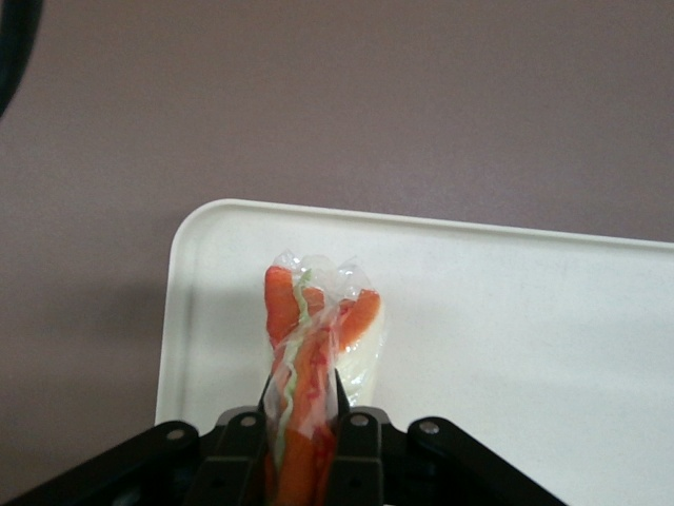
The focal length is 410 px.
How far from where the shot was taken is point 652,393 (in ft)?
0.819

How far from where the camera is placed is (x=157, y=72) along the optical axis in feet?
0.815

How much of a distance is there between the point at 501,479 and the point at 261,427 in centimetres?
6.3

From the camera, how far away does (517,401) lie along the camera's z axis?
248 mm

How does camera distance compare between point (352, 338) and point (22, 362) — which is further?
point (22, 362)

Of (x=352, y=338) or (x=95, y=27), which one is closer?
(x=352, y=338)

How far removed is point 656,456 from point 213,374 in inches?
10.81

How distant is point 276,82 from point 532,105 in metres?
0.158

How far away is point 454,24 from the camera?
0.250 meters

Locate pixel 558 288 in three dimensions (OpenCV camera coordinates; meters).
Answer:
(0.134, 0.018, 0.249)

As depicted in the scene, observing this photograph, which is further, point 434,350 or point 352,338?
point 434,350

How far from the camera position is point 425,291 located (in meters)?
0.248

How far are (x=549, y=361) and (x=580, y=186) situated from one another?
0.359 feet

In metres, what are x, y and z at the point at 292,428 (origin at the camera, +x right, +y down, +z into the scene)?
(-0.014, 0.048, 0.116)

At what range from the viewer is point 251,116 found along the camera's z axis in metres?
0.249

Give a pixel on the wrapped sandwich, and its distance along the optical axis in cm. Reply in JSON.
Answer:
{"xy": [310, 359], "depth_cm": 13.5}

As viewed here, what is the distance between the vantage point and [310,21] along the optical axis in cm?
25.0

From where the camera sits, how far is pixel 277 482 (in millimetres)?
104
